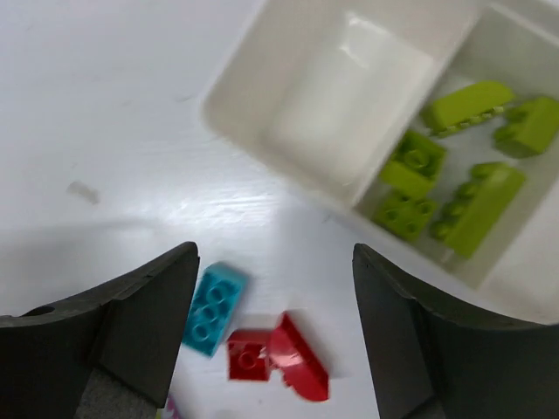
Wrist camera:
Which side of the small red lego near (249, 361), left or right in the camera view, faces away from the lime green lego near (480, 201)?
left
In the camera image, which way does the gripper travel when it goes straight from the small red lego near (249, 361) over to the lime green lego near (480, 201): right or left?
right
